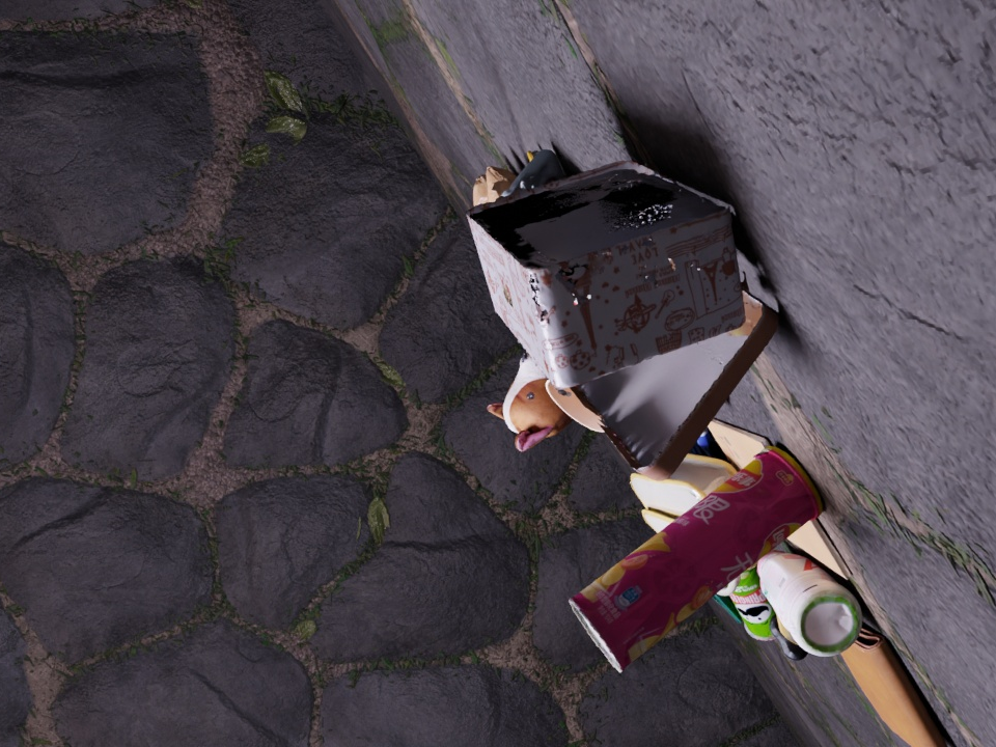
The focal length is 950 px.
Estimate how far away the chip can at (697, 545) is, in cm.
76.5
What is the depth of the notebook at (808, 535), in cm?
92.5
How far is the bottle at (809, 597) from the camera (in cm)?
95.2
